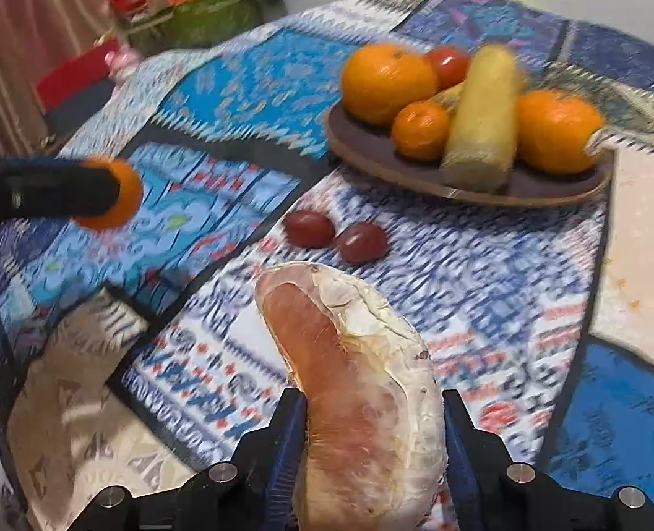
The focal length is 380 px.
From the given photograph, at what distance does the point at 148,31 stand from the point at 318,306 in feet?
5.43

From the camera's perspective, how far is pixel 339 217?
8.30 inches

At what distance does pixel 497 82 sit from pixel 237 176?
0.557ft

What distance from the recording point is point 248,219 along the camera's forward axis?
21.6 cm

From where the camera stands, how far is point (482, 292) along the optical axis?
162mm

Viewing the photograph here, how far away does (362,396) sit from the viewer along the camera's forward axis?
10.2cm

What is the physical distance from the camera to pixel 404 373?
0.327 feet

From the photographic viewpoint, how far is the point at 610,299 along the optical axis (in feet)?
0.50

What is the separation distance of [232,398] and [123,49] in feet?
3.43

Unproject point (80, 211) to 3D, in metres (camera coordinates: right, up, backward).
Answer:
(-0.084, 0.020, -0.110)

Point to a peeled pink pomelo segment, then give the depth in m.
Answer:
[361, 413], 0.100 m

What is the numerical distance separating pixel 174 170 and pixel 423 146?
0.589ft

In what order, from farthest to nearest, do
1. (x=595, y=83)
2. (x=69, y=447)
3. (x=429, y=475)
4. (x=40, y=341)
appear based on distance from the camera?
(x=595, y=83) → (x=40, y=341) → (x=69, y=447) → (x=429, y=475)

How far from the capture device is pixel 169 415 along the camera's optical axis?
0.454 feet

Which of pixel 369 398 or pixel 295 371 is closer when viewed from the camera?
pixel 369 398

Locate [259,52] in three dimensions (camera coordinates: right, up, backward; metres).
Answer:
(-0.078, 0.235, -0.371)

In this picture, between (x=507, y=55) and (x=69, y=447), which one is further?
(x=507, y=55)

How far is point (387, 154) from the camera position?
23.3cm
